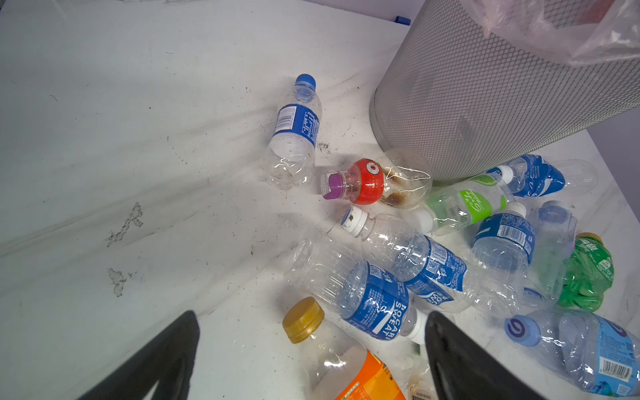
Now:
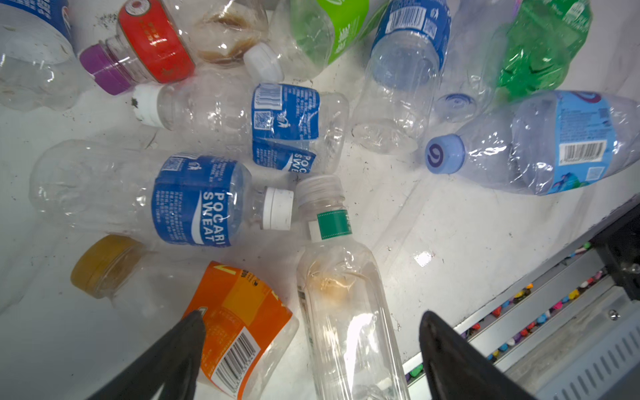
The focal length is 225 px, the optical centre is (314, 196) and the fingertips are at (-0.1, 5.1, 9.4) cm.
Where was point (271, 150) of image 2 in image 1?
[426, 284]
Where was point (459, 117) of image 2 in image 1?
[526, 303]
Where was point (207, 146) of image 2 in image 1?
[375, 259]
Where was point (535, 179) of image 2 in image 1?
[583, 377]
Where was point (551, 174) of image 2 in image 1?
[593, 377]
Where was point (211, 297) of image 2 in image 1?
[364, 377]
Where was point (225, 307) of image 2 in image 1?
[364, 388]
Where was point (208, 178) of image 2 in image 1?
[397, 291]
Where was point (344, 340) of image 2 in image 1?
out of view
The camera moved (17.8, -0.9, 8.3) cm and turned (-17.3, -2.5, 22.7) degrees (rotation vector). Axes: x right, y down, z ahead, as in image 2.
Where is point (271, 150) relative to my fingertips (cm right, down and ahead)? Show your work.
In image 1: (426, 284)
Lens distortion: small
Without the rotation = (426, 284) rotated by (17.3, 2.5, -22.7) degrees = (446, 165)
Shift in x = 446 − 271 = 175 px
Pixels from centre = 446 − 314 = 132 px
Depth = (focal length × move right − pixels from centre × move ahead) ÷ shift = (225 × 17.8 − 132 × 8.3) ÷ 175 = (4005 − 1095.6) ÷ 175 = 2909.4 ÷ 175 = 16.6 cm
Right of the camera ≈ -3.2 cm
Down from the camera ≈ -3.2 cm
From the fingertips = (right, down, depth) − fingertips = (-3.2, -3.2, 16.6) − (-0.1, 5.1, 9.4) = (-3.1, -8.3, 7.2) cm
If I closed now, would that point be between the fingertips? no
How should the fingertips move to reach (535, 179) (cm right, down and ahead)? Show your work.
In image 1: (583, 377)
Lens distortion: small
Without the rotation = (583, 377) rotated by (17.3, 2.5, -22.7) degrees = (610, 188)
Shift in x = 610 − 535 = 75 px
Pixels from centre = 610 − 314 = 296 px
Depth = (focal length × move right − pixels from centre × move ahead) ÷ shift = (225 × 17.8 − 296 × 8.3) ÷ 75 = (4005 − 2456.8) ÷ 75 = 1548.2 ÷ 75 = 20.6 cm
Right of the camera ≈ 20.3 cm
Down from the camera ≈ -1.4 cm
From the fingertips = (right, down, depth) − fingertips = (20.3, -1.4, 20.6) − (-0.1, 5.1, 9.4) = (20.4, -6.5, 11.2) cm
If I closed now, would that point be between the fingertips? no
